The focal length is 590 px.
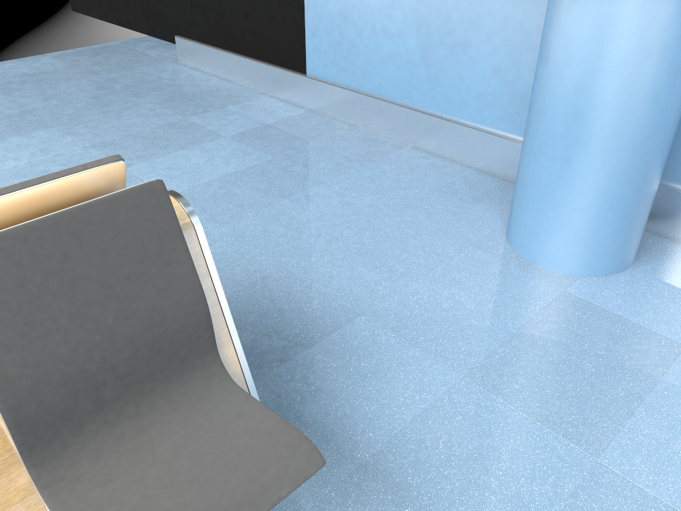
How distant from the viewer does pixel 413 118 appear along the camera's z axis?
148 inches

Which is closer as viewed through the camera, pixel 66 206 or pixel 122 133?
pixel 66 206

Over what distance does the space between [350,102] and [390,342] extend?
2.34m

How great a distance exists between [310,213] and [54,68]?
3671 millimetres

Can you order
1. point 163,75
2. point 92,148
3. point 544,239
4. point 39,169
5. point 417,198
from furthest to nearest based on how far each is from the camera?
1. point 163,75
2. point 92,148
3. point 39,169
4. point 417,198
5. point 544,239

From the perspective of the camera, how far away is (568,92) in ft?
7.43

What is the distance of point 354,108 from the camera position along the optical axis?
13.4 ft

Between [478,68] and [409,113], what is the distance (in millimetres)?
576

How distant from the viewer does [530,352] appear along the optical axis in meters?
2.19

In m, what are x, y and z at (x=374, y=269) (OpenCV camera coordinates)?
(0.15, 0.06, 2.64)

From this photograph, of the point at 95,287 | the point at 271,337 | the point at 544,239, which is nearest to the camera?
the point at 95,287

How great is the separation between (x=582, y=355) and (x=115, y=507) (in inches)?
65.7

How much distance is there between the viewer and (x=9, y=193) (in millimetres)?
1318

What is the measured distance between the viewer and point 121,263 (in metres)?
1.31

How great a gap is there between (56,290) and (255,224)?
5.84ft

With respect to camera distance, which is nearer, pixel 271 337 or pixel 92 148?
pixel 271 337

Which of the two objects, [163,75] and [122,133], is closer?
[122,133]

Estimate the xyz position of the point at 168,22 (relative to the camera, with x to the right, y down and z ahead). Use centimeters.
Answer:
(-177, -240, 609)

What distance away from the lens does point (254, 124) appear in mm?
4175

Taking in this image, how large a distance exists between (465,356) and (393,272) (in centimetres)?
59

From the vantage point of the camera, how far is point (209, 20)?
557 cm

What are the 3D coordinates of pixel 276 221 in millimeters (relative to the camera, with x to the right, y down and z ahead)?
(-328, -175, 3012)

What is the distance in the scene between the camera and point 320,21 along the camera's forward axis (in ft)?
13.3
